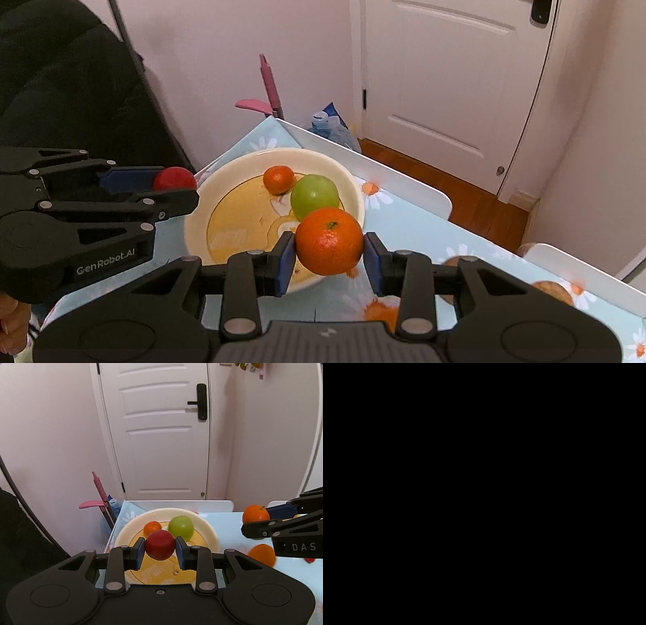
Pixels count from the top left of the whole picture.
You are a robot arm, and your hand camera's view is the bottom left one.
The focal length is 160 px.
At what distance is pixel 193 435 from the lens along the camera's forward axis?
1096mm

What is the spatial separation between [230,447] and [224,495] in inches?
18.89

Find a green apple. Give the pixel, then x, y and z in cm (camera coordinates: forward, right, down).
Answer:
(181, 527), at (29.5, 3.8, 6.4)

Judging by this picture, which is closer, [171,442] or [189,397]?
[189,397]

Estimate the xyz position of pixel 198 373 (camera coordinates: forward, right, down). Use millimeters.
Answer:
(814, 246, -823)

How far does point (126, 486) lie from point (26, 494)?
0.994m

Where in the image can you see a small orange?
[152,527]

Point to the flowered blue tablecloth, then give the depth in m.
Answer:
[230, 523], 0.344 m

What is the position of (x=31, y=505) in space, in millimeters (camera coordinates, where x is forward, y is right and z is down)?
(496, -548, 36)

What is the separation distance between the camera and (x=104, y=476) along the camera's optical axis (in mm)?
1204

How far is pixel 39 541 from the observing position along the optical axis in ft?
1.290

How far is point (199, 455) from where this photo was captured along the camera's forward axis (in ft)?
3.894

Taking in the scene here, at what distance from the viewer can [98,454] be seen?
3.606ft

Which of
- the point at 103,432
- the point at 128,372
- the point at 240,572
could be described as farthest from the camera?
the point at 103,432

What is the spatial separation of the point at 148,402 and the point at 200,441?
0.482m

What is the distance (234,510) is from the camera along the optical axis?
3.770 feet

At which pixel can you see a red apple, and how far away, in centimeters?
(160,544), 13.9 centimeters

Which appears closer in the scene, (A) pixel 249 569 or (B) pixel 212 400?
(A) pixel 249 569

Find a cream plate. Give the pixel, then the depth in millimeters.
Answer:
[207, 527], 307 millimeters

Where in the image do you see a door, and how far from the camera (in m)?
(160,428), 1.094 m

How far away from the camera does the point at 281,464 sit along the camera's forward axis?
1.615 feet

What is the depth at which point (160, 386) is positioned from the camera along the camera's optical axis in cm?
90.2

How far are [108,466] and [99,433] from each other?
0.300 meters
